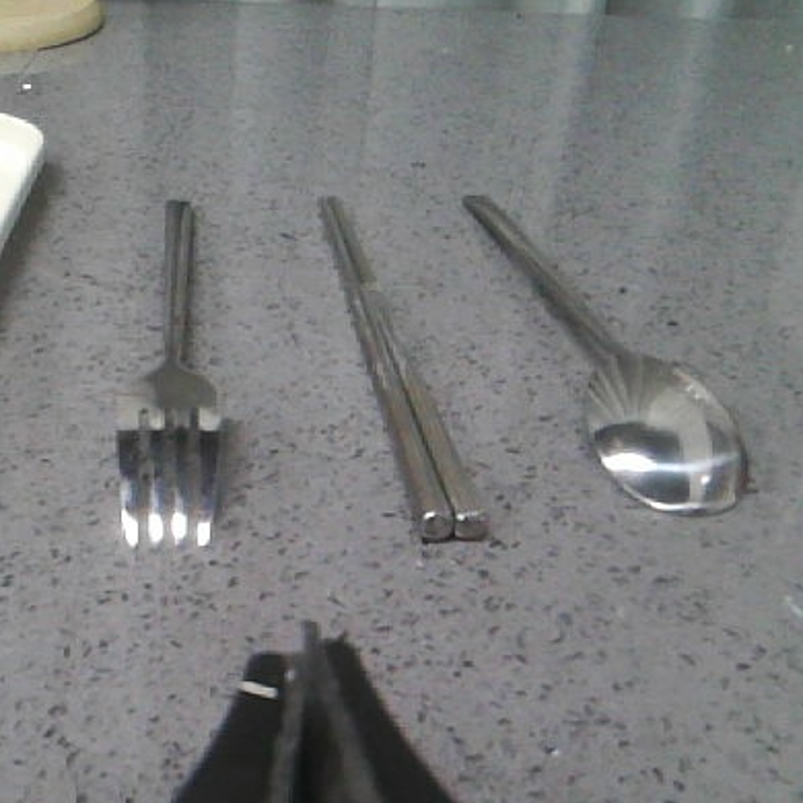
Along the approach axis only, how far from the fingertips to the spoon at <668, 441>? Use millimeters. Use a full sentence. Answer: Projected onto the approach axis, the distance from the fingertips to the spoon at <668, 441> comes to 133 millimeters.
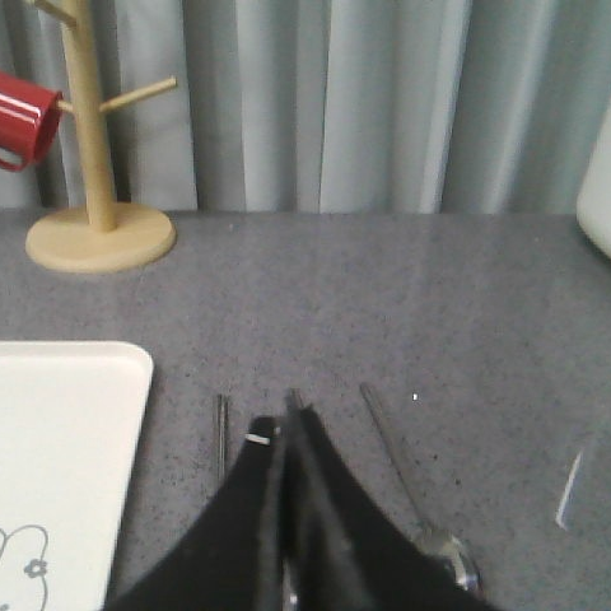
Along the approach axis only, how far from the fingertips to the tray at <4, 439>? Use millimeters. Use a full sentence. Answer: Projected onto the approach axis, the distance from the fingertips to the tray at <4, 439> comes to 247 millimeters.
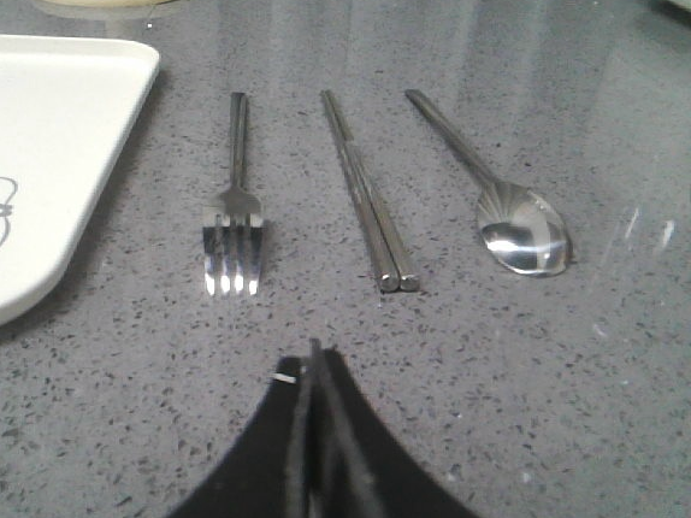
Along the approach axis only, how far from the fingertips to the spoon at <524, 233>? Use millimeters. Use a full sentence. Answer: Projected onto the approach axis, the distance from the fingertips to the spoon at <524, 233> comes to 134 millimeters.
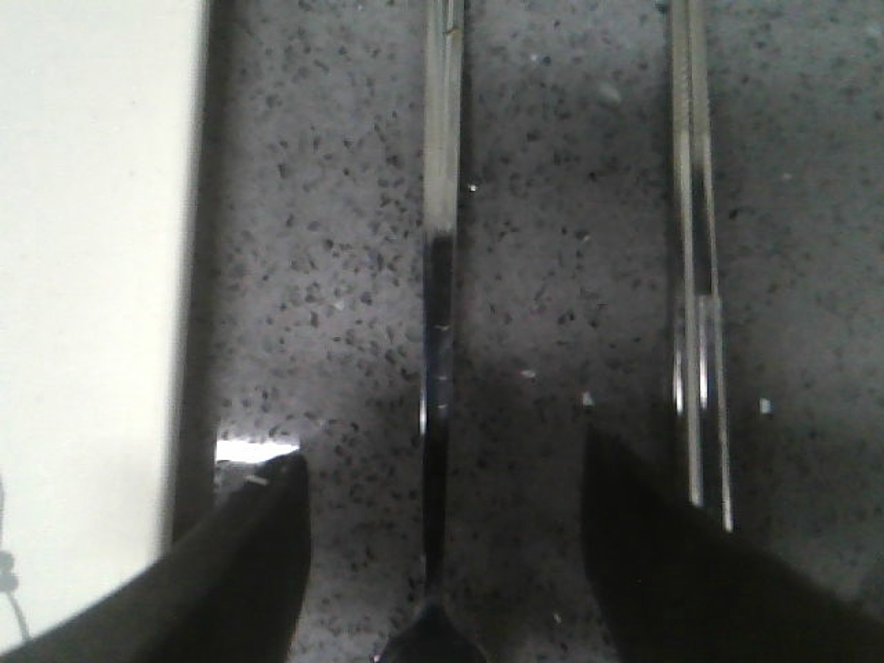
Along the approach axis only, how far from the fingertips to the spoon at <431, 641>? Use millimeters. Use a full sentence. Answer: Projected onto the approach axis, the distance from the fingertips to the spoon at <431, 641> comes to 6 millimeters.
